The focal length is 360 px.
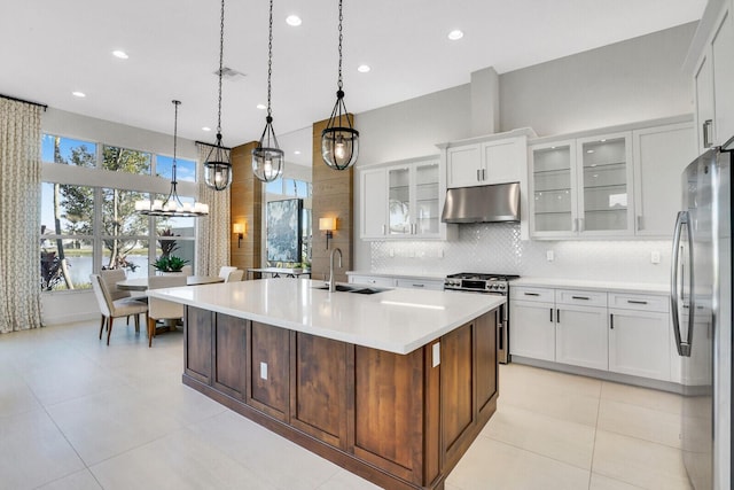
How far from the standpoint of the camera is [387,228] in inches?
207

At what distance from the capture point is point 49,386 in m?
3.37

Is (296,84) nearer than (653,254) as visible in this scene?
No

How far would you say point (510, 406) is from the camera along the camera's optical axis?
298 centimetres

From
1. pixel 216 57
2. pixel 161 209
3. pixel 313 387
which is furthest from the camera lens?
pixel 161 209

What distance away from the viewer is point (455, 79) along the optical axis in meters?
4.83

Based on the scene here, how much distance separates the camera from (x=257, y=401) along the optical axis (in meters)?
2.69

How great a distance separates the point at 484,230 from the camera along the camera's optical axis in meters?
4.72

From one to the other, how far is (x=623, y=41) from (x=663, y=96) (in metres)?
0.76

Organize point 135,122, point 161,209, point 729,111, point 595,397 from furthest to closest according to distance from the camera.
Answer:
point 135,122 > point 161,209 > point 595,397 > point 729,111

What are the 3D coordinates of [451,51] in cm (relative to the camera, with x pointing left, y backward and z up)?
(-96, -413, 221)

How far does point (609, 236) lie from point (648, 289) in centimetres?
64

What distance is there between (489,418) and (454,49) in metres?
3.77

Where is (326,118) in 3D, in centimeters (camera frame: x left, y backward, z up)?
(71, -632, 220)

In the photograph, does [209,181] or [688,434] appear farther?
[209,181]

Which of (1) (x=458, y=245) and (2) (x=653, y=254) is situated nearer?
(2) (x=653, y=254)

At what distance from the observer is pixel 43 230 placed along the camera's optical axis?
5.87 m

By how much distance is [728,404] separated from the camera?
1.54 m

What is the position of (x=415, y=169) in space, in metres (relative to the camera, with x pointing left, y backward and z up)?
(-0.67, -5.00, 1.04)

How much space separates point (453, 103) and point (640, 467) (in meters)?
4.41

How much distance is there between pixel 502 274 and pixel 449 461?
2.84 meters

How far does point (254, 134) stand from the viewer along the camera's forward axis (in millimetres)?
7406

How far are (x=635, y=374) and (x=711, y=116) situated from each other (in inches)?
93.5
